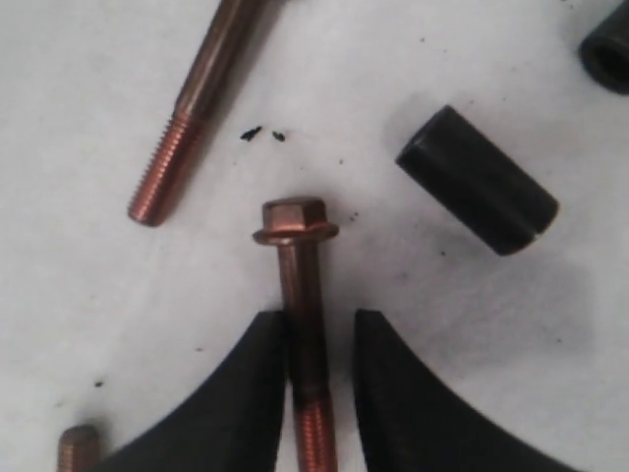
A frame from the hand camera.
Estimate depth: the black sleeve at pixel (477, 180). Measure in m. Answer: Roughly 0.108 m
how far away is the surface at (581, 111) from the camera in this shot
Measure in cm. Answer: Roughly 12.0 cm
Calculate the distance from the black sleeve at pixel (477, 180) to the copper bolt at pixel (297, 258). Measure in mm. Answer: Roughly 44 mm
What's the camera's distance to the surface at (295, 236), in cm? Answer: Roughly 11.0 cm
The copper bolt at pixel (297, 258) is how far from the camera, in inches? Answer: Roughly 4.4 in
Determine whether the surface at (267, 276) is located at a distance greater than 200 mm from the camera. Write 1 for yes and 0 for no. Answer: 0
